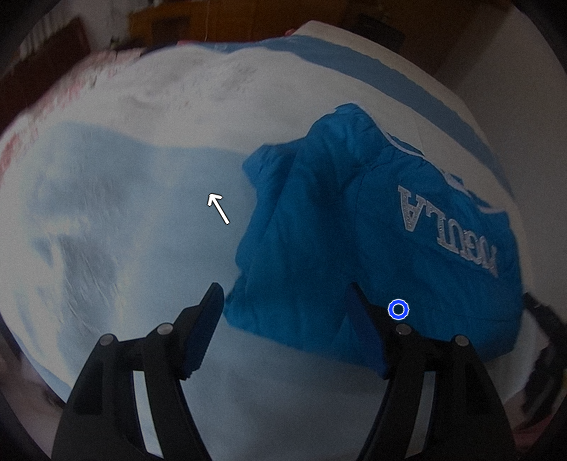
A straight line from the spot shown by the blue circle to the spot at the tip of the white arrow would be 19.3 cm long.
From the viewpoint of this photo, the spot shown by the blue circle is 14.6 cm away.
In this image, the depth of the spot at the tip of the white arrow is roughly 20.0 cm.
